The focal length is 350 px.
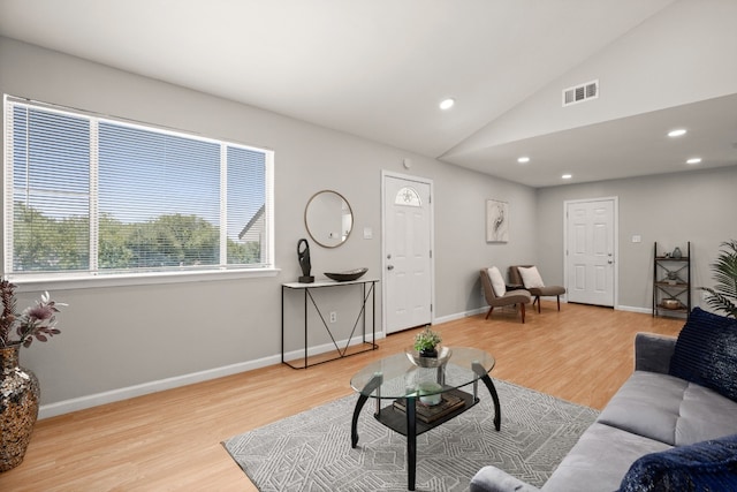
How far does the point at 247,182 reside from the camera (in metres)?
3.43

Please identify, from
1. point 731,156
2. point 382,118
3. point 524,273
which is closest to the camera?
point 382,118

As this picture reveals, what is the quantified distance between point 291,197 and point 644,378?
312cm

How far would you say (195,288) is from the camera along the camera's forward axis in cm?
303

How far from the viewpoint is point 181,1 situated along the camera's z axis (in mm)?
2221

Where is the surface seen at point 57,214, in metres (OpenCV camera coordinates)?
(-2.22, -0.22, 2.50)

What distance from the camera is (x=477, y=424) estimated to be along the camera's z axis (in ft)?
7.44

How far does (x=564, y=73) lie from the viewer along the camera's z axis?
3770mm

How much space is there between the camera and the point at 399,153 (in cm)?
465

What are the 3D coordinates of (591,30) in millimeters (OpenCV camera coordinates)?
(2060, -1991, 3244)

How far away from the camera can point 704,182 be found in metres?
5.45

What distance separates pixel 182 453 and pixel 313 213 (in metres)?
2.39

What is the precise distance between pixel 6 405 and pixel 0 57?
2.16m

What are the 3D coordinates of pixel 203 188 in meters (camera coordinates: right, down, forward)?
(-1.49, -0.52, 3.17)

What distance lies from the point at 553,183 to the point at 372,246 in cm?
452

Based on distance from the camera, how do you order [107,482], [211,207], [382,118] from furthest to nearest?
[382,118] → [211,207] → [107,482]

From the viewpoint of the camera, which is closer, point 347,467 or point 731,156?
point 347,467

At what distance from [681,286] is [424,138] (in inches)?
190

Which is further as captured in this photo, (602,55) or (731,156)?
(731,156)

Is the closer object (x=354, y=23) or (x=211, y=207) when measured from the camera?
(x=354, y=23)

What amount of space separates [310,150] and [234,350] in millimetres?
2155

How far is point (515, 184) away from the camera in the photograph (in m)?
6.78

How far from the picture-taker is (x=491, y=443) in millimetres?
2064
